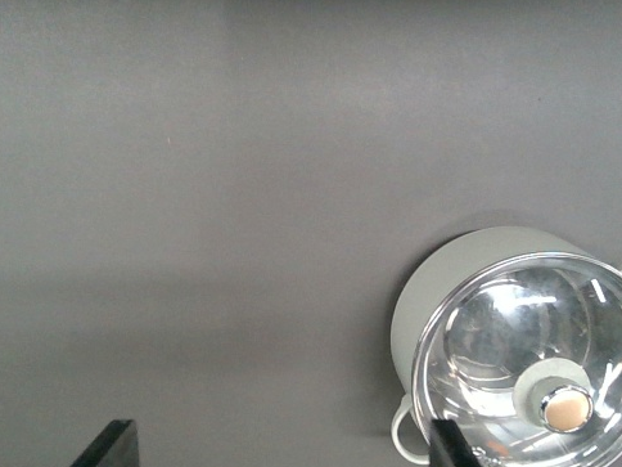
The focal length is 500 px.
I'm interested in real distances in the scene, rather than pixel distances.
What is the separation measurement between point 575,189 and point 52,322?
62.9 cm

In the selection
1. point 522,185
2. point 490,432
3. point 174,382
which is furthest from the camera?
point 174,382

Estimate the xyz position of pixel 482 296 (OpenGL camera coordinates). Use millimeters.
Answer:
(189, -70, -544)

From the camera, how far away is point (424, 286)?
1.682 feet

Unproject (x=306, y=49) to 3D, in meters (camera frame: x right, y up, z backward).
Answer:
(-0.005, 0.192, -0.533)

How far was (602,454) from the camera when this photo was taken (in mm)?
475

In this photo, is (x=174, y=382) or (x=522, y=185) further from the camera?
(x=174, y=382)

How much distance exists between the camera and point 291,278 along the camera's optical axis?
1.902 ft

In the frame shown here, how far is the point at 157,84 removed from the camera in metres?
0.537

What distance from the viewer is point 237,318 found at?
58.8 cm

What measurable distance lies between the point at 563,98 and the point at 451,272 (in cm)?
23.6

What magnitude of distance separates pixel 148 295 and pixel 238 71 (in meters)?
0.274

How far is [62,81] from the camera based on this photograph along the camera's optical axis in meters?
0.535

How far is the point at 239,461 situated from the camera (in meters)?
0.625

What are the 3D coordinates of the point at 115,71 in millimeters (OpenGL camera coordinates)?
(-208, 171, -534)

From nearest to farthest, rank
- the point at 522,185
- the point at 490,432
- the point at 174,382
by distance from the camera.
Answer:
the point at 490,432 < the point at 522,185 < the point at 174,382

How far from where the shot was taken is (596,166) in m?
0.559

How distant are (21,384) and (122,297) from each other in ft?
0.583

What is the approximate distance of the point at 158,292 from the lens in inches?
22.86

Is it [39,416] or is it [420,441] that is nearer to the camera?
[420,441]

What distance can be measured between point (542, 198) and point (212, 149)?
37.5 centimetres

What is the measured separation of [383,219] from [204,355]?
269mm

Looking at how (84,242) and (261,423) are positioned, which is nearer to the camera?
(84,242)
